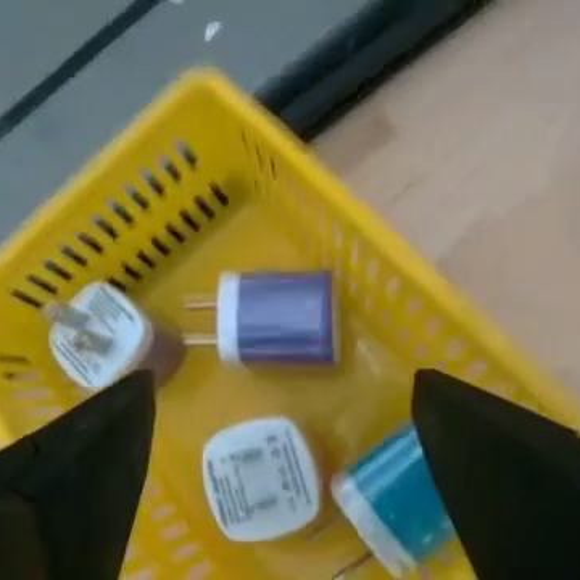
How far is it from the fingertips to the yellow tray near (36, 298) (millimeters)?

91

